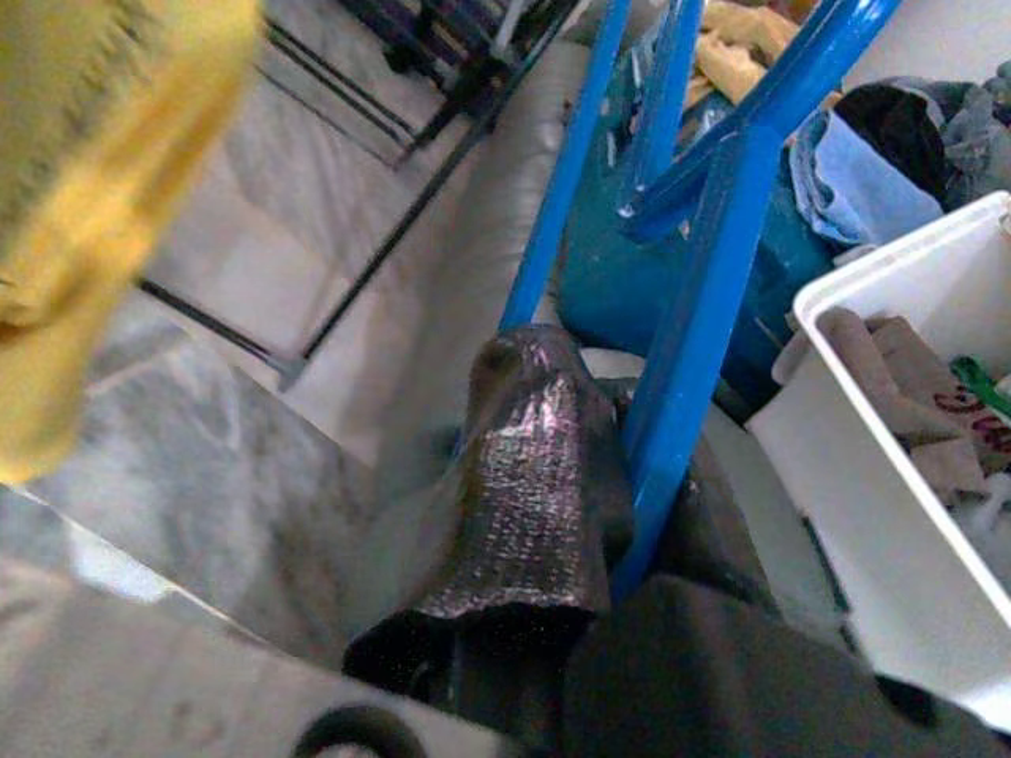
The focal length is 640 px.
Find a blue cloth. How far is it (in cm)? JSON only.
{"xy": [855, 198], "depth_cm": 57.1}
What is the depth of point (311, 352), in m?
0.858
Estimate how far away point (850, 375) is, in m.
0.461
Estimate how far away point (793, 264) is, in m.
0.568
